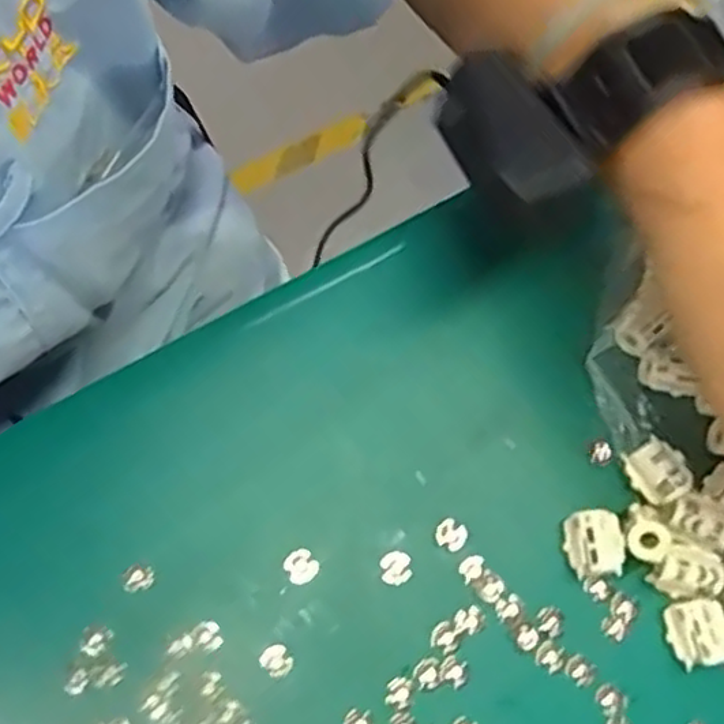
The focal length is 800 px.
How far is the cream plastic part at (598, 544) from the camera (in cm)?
28.8
